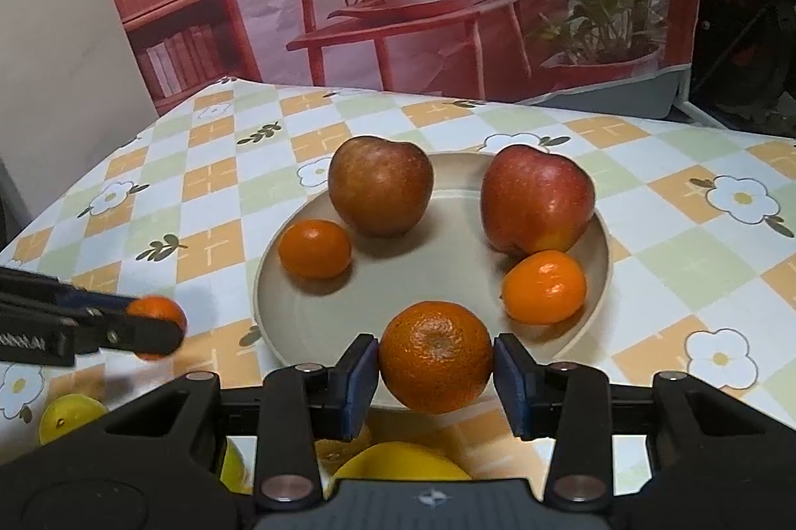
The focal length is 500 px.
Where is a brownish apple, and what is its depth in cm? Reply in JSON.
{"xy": [537, 199], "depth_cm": 24.3}
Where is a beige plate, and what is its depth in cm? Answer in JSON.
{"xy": [444, 259], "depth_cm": 29.2}
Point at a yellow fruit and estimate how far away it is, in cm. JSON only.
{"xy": [74, 410], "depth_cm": 18.8}
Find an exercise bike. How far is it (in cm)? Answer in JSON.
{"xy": [756, 51], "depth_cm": 98.3}
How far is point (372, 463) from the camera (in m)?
0.16
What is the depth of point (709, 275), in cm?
25.3
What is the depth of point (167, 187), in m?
0.43
